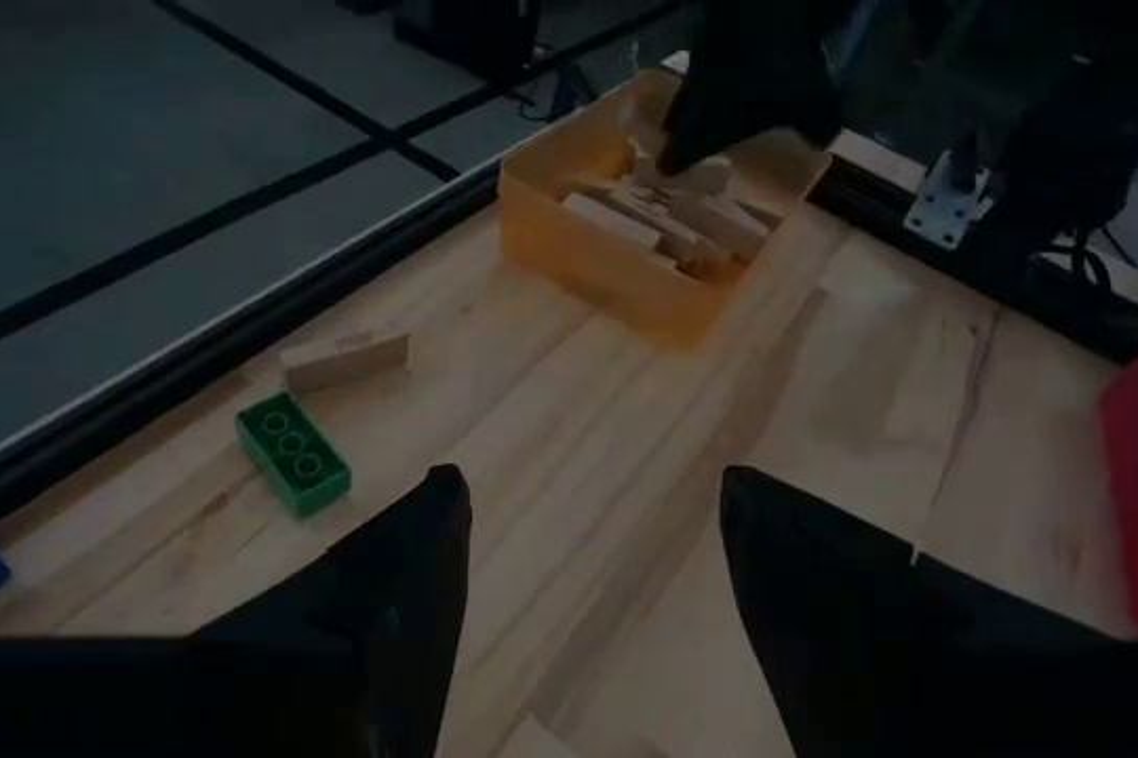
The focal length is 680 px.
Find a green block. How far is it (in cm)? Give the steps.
Position in the image: (287, 445)
Edges: (266, 472), (319, 433)
Size in the image = sqrt((319 - 266)^2 + (472 - 433)^2) = 66 px
Physical size ≈ 3.3 cm
Depth = focal length * physical size / size in the image = 680 * 3.3 / 66 = 34.0 cm
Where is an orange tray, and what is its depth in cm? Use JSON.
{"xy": [605, 270], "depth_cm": 47.2}
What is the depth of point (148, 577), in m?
0.317
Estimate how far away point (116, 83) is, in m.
1.952
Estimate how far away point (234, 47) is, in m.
2.202
